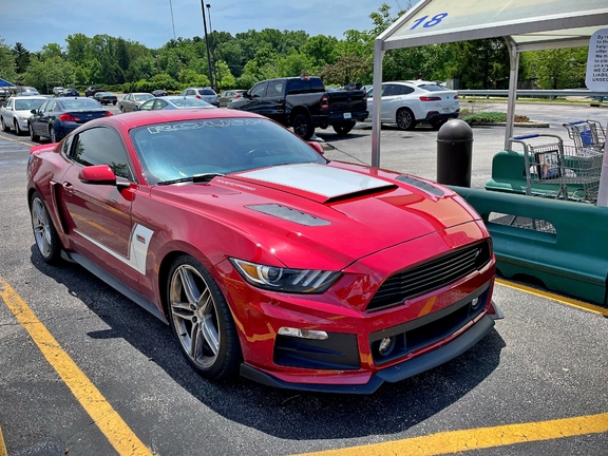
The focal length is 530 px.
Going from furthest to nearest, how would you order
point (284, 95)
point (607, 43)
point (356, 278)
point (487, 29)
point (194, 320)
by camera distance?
point (284, 95) > point (487, 29) > point (607, 43) > point (194, 320) > point (356, 278)

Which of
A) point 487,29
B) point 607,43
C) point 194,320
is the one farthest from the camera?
point 487,29

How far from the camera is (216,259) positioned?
2.89 m

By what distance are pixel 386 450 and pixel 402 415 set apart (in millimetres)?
302

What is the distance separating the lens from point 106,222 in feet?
13.3

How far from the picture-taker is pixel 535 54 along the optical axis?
47157mm

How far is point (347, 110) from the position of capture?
55.9 ft

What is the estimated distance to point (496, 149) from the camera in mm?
13449

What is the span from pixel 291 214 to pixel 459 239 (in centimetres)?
98

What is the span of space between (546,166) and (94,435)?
4.80m

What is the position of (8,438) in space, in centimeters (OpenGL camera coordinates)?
(-154, -110, -274)

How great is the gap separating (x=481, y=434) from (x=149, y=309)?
226 cm

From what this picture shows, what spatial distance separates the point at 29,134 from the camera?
21287mm

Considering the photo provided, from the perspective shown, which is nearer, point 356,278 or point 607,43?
point 356,278

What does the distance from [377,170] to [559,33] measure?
4338 millimetres

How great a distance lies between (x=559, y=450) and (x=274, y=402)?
1.46 m

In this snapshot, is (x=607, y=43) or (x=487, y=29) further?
(x=487, y=29)

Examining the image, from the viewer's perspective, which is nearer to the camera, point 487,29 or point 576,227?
point 576,227

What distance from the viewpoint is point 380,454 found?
100 inches

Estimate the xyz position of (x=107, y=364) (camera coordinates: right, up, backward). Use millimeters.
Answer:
(-1293, -898, -3460)

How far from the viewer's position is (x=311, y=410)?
2.93m

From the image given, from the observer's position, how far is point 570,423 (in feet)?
9.00

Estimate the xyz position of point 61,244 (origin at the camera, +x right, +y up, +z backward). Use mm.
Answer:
(-2353, -159, -5107)
